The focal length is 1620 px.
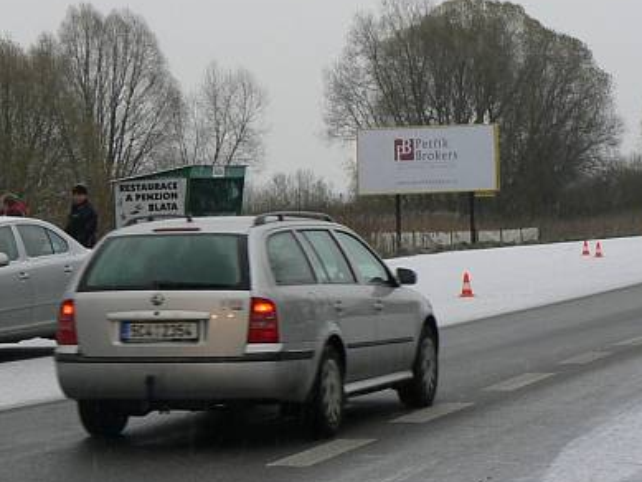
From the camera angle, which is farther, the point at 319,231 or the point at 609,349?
the point at 609,349

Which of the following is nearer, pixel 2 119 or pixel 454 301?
pixel 454 301

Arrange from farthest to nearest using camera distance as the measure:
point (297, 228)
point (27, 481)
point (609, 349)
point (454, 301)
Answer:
point (454, 301)
point (609, 349)
point (297, 228)
point (27, 481)

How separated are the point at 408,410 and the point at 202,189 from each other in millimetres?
17076

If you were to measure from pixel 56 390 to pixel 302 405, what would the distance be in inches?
178

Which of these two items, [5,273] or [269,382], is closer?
[269,382]

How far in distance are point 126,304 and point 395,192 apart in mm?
49815

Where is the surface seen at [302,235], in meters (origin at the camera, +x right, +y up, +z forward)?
(-0.13, 0.04, 11.54)

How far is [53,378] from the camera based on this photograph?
15556mm

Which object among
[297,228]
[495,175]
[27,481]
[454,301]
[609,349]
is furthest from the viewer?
[495,175]

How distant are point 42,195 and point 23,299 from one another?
168ft

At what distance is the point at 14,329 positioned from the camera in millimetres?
17334

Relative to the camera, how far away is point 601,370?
580 inches

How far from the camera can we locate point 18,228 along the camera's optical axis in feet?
59.0

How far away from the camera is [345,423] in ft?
38.3

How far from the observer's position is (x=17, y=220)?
18.0 metres

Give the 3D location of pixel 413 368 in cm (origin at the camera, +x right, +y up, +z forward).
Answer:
(71, -98, 1250)

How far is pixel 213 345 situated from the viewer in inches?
403

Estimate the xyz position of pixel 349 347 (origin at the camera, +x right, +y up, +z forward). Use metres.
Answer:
(0.19, -0.73, 11.19)

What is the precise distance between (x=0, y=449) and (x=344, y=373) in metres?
2.37

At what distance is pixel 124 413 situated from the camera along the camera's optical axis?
10.9 m

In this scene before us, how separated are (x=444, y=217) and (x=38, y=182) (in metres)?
17.6

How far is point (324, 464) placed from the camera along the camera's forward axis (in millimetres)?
9536
